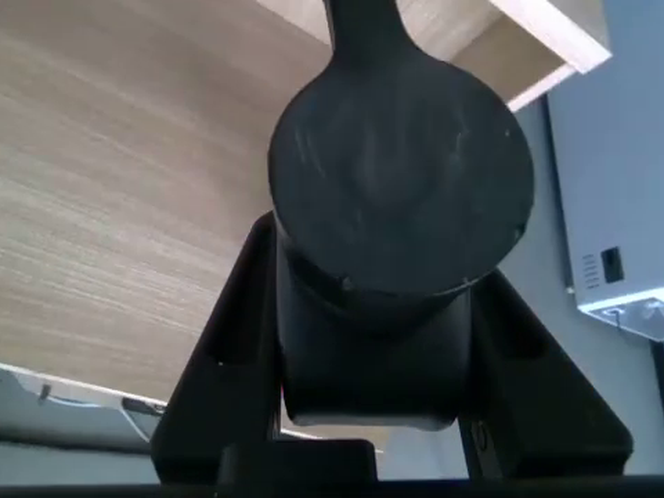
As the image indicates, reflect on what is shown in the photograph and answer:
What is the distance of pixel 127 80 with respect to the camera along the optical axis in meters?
0.439

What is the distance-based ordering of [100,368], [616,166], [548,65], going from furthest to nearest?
[616,166] > [548,65] > [100,368]

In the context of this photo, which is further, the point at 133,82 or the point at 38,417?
the point at 38,417

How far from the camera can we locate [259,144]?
50.2cm

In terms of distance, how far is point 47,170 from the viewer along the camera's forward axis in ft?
1.216

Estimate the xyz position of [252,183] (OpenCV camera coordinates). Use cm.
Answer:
(-8.5, -7.1, 48.1)

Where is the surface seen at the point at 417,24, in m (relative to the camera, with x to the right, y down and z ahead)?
(0.104, -0.276, 0.553)

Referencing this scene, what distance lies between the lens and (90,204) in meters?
0.382

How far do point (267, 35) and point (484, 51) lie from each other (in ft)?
0.868

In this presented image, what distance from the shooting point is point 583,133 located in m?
2.044

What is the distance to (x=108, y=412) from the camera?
930mm

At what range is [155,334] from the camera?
37.6 cm

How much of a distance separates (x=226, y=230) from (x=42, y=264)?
0.532 feet

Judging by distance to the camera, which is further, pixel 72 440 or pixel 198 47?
pixel 72 440

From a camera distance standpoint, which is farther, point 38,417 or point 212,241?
point 38,417

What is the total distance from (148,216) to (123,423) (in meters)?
0.730

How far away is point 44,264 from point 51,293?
0.080 ft

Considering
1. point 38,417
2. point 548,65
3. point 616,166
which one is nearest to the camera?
point 548,65

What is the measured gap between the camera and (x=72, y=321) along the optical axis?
345 millimetres

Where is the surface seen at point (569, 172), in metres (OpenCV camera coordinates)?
(1.071, -0.348, 2.061)

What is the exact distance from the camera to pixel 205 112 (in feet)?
1.564

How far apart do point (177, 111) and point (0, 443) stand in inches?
31.09

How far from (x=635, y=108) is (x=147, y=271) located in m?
2.143
